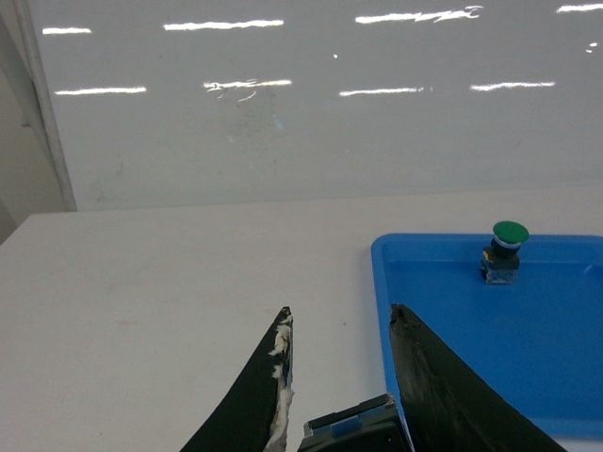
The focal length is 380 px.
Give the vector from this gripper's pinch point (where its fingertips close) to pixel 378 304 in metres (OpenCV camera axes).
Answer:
(0.065, 0.050, 0.317)

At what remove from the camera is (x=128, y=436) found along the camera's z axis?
0.35 metres

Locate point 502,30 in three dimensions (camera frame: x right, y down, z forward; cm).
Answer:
(29.4, -32.0, 58.1)

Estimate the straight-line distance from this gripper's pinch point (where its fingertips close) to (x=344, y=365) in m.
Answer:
0.32

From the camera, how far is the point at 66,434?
1.159 feet

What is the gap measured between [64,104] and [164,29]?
0.659 feet

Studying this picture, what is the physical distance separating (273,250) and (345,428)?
0.46 m

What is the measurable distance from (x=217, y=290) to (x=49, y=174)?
405 mm

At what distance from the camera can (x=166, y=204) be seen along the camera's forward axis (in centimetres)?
66.9

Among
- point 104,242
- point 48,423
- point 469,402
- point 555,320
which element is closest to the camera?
point 469,402

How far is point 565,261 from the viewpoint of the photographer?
50.3 cm

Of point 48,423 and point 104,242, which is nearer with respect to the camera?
point 48,423

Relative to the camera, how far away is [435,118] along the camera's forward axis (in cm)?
62.8

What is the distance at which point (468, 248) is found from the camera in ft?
1.65

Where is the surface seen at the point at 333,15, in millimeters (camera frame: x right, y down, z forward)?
(33, -332, 563)

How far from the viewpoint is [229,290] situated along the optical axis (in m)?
0.49

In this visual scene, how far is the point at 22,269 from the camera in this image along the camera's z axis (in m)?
0.54

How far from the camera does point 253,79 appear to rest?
0.59 meters

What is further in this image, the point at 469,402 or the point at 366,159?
the point at 366,159

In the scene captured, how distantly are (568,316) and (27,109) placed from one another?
31.83 inches

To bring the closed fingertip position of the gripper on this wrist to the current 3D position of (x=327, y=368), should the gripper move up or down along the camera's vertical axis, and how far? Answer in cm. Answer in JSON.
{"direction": "down", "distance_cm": 11.2}

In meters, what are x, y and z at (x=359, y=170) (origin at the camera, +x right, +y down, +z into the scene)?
(0.084, -0.116, 0.658)

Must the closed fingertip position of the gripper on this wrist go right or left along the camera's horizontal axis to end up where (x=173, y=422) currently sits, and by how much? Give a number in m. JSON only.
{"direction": "left", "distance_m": 0.138}

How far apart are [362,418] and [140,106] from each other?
0.63m

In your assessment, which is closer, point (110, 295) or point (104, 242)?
point (110, 295)

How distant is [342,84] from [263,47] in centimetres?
13.3

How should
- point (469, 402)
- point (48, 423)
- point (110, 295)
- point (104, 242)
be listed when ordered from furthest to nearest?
point (104, 242), point (110, 295), point (48, 423), point (469, 402)
